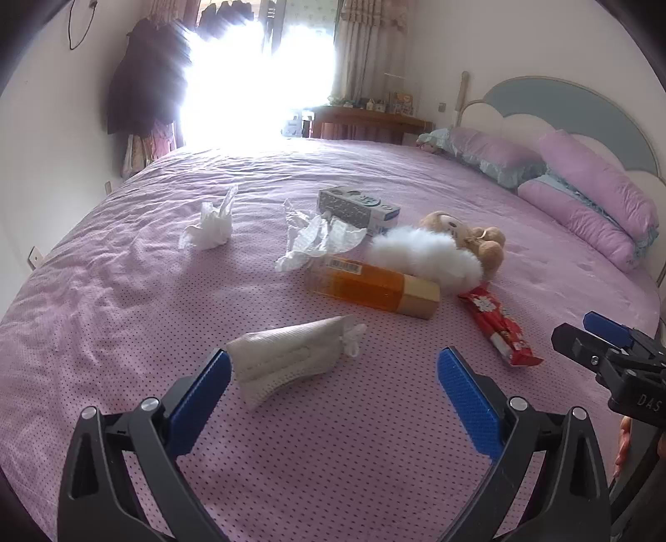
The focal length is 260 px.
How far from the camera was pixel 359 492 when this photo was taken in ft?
0.344

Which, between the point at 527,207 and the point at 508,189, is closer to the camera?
the point at 527,207

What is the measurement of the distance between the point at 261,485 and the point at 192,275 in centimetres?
20.5

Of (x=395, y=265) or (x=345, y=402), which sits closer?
(x=345, y=402)

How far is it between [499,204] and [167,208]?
2.915 ft

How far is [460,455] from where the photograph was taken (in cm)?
12.1

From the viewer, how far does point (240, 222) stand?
337mm

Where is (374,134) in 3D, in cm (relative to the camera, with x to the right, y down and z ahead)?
(39.5, -143.7, 224.7)

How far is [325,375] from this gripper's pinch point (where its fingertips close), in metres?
0.049

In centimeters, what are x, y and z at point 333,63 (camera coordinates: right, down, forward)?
(-1.1, -197.6, 173.5)

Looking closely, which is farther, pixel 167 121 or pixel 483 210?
pixel 167 121

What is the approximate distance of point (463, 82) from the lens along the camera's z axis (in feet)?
4.429

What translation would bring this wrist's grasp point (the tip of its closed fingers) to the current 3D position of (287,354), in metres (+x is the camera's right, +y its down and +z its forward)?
(-0.029, 0.012, 0.021)

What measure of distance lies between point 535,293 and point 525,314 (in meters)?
0.076

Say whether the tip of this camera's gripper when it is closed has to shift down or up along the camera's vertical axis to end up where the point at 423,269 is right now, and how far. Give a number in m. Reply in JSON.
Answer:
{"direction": "up", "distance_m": 0.044}

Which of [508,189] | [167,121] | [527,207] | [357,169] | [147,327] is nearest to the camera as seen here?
[147,327]

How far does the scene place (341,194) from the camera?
0.352 meters

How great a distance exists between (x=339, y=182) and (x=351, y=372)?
1.524ft

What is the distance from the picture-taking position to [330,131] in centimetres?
197.6

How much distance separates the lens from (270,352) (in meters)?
0.150

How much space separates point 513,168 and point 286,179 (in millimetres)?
1034

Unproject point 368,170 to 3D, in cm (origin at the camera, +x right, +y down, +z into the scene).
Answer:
(9.6, -31.2, 68.8)

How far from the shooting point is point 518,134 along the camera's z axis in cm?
110.0

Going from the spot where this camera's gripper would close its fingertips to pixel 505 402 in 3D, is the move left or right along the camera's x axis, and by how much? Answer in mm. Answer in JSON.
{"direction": "right", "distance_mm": 57}

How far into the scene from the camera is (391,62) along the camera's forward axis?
181.0 centimetres

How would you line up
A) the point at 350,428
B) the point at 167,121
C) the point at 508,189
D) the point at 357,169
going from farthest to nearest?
1. the point at 167,121
2. the point at 508,189
3. the point at 357,169
4. the point at 350,428

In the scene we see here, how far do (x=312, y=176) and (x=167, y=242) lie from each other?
0.379m
